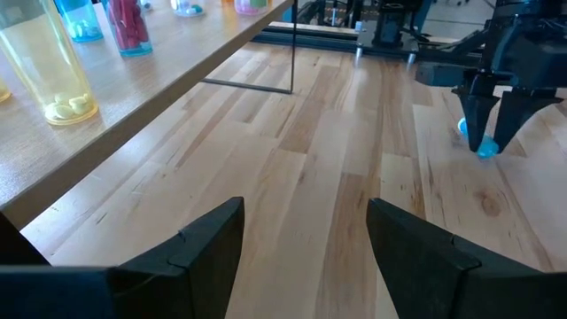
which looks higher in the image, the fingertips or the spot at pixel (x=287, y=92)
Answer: the spot at pixel (x=287, y=92)
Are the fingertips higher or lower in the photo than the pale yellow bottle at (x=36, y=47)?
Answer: lower
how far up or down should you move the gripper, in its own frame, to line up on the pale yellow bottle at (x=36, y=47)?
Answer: up: 6.0 cm
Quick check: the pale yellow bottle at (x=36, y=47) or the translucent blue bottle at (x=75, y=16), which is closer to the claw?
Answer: pale yellow bottle
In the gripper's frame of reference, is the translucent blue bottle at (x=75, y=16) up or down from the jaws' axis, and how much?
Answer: up: 8.5 cm
